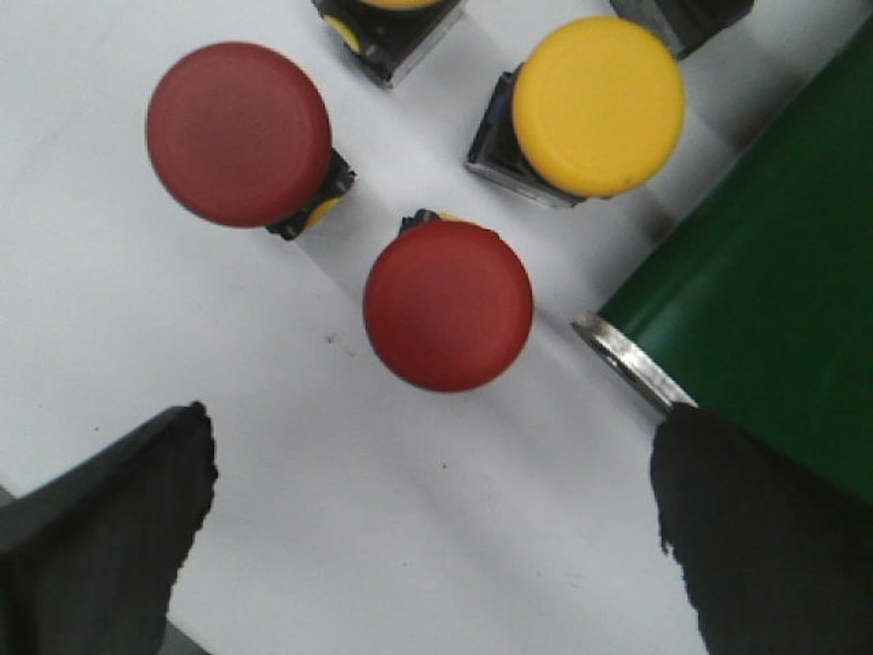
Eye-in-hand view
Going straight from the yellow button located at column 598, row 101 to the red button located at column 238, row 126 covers 8 cm.
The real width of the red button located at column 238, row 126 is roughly 4 cm.
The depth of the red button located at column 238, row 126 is 14 cm.
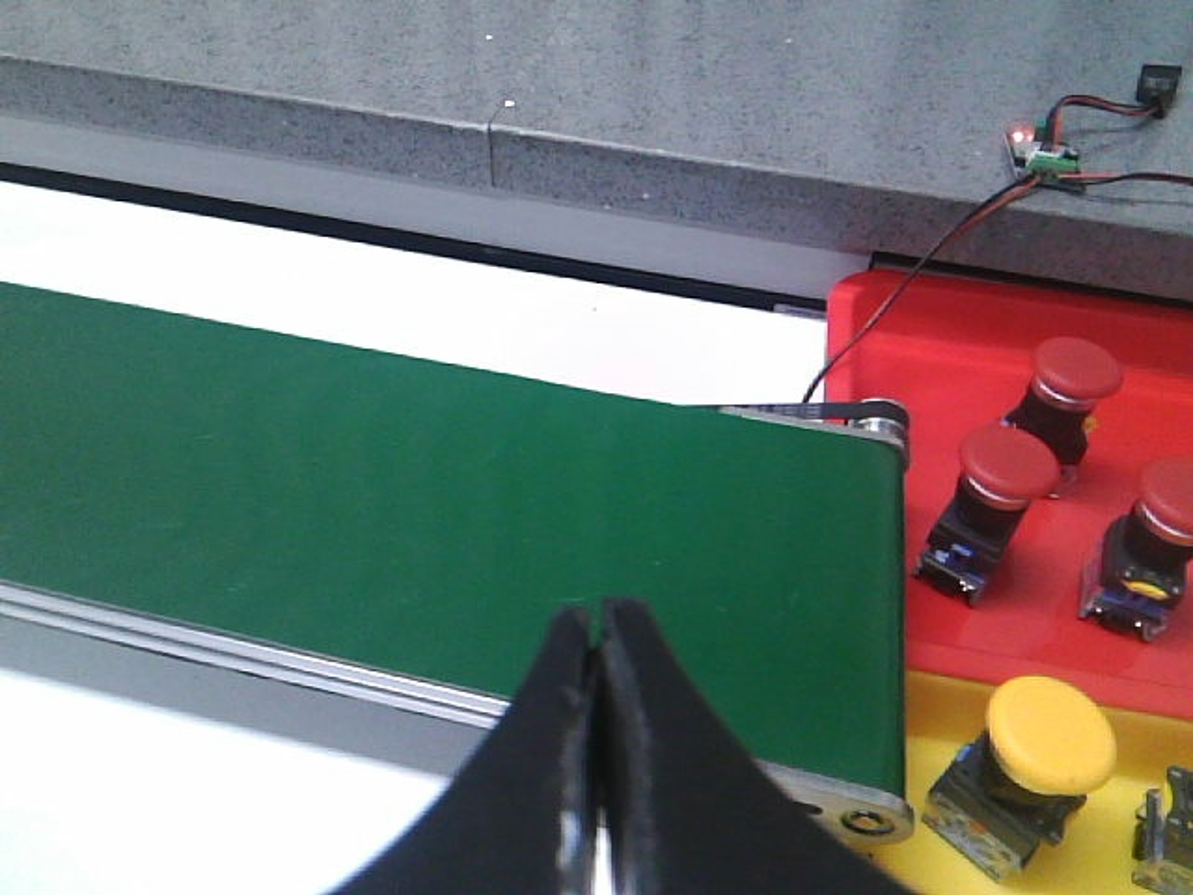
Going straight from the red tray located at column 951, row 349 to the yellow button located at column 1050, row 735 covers 28 cm.
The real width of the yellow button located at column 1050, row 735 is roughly 4 cm.
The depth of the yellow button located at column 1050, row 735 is 28 cm.
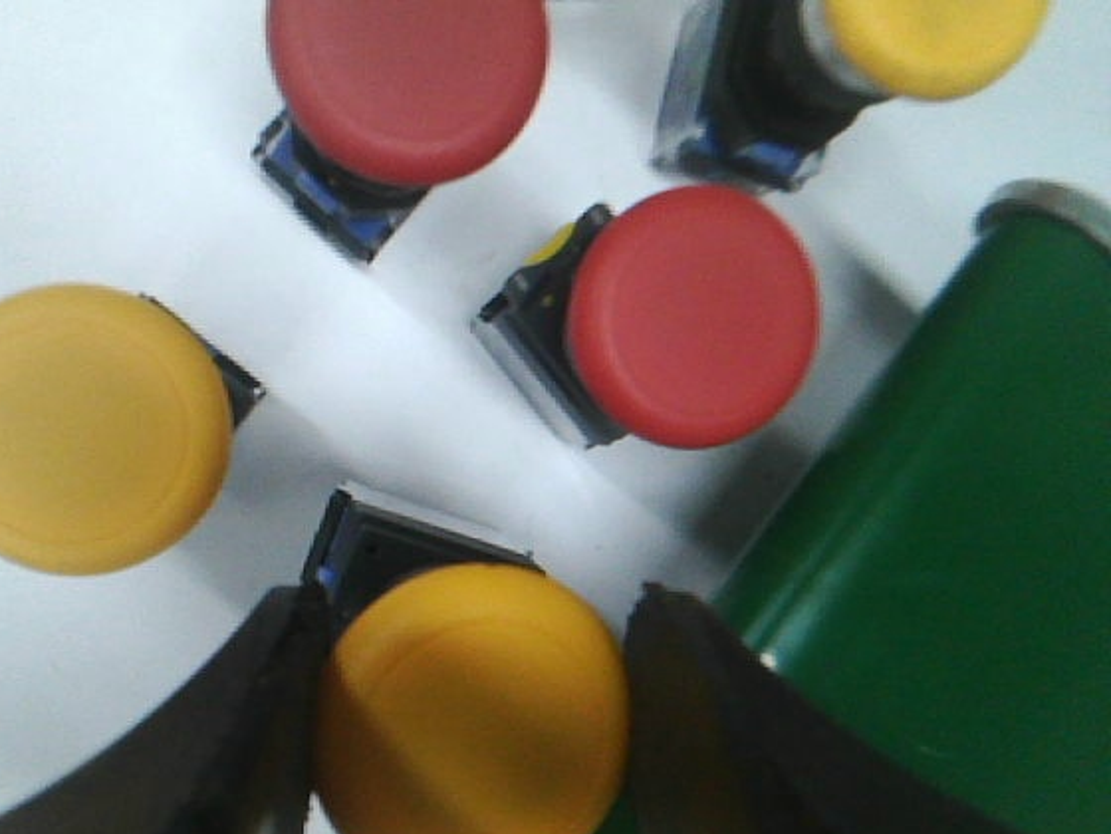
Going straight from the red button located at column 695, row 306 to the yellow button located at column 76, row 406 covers 9 cm.
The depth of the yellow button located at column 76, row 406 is 13 cm.
